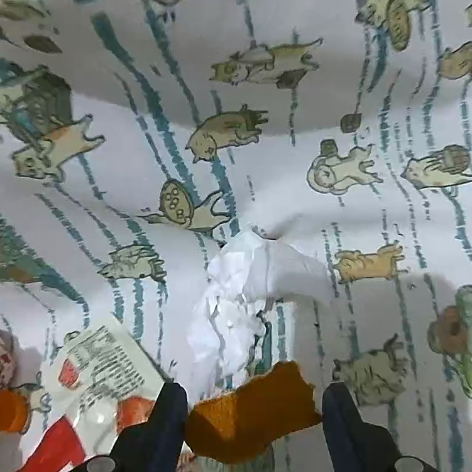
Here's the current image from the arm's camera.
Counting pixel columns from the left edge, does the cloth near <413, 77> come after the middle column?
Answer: Yes.
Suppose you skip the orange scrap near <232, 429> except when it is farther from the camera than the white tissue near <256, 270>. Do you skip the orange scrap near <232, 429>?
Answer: Yes.
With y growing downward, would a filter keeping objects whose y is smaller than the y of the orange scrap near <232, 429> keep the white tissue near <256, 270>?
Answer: Yes.
